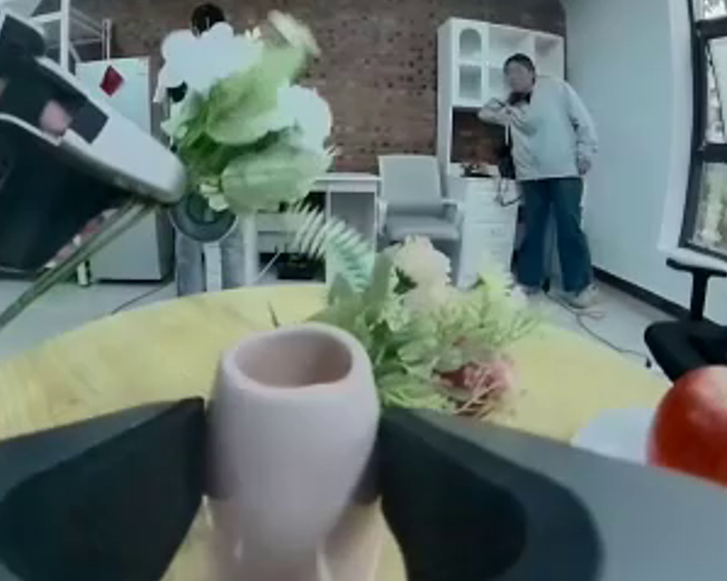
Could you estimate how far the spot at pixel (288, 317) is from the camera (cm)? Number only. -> 41
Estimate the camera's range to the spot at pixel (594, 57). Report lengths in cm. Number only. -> 236
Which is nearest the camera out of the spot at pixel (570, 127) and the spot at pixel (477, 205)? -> spot at pixel (570, 127)
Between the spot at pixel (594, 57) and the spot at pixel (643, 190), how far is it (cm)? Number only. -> 112
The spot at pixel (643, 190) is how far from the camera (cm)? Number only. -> 224
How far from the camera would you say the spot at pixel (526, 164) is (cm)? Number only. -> 212
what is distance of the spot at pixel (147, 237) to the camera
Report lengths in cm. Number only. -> 211
